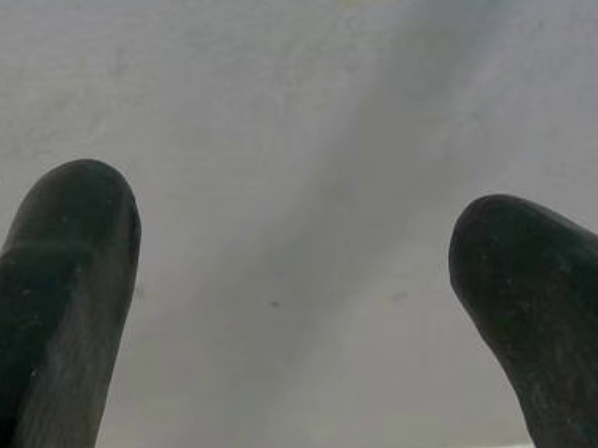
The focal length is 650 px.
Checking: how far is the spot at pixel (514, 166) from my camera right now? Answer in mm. around 361 mm
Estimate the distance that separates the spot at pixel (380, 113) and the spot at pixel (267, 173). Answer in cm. around 7 cm
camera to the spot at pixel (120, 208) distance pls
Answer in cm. around 9 cm
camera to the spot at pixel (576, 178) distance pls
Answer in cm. around 37 cm
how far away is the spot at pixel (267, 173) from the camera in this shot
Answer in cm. around 35 cm
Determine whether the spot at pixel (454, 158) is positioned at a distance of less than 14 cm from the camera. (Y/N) N
